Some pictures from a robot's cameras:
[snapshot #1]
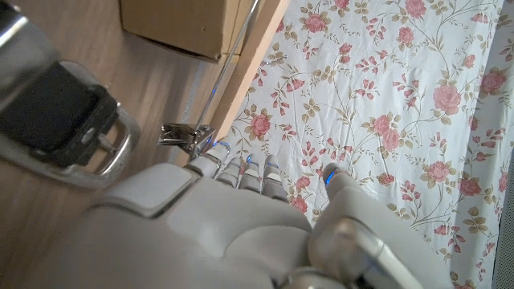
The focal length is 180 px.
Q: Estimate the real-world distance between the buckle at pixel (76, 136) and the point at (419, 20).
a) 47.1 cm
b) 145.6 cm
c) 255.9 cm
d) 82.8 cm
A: d
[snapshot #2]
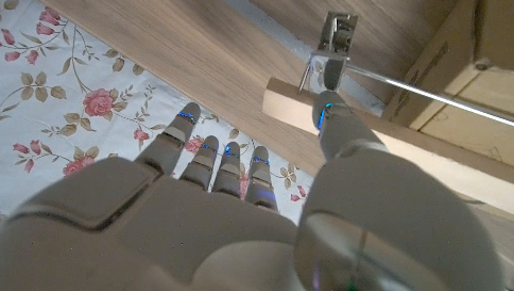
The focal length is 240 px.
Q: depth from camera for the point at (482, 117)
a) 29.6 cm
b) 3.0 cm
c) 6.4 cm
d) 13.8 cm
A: d
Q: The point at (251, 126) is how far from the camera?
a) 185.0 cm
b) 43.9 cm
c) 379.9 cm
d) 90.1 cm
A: b
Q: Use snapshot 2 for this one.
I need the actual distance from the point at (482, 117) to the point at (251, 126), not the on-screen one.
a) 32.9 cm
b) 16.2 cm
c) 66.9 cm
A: a
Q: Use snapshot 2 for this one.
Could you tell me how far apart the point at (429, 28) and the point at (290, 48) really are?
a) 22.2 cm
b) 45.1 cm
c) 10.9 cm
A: c
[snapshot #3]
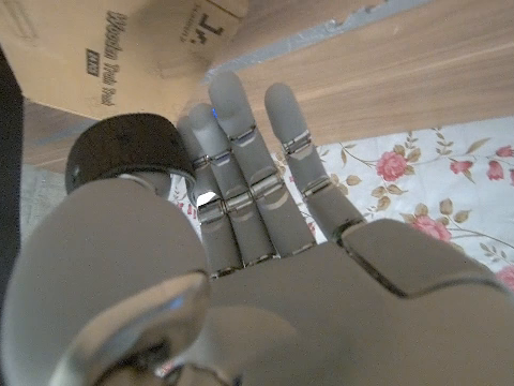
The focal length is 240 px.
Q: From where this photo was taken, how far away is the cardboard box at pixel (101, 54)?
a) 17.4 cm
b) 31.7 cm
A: a
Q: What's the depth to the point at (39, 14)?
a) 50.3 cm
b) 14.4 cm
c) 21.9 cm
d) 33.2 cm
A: b
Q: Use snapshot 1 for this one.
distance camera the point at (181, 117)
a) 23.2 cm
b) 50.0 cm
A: a
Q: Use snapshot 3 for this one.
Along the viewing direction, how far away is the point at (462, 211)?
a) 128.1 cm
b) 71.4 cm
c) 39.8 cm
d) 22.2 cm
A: c
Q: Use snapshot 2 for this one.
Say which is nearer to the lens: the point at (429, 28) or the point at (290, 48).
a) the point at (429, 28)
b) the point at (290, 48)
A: a
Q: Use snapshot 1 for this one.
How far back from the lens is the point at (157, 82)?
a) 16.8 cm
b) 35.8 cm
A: a
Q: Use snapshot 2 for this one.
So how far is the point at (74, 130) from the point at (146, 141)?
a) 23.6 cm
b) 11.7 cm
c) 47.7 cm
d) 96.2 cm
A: b
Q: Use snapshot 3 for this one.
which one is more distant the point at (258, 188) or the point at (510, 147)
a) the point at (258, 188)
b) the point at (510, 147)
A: b
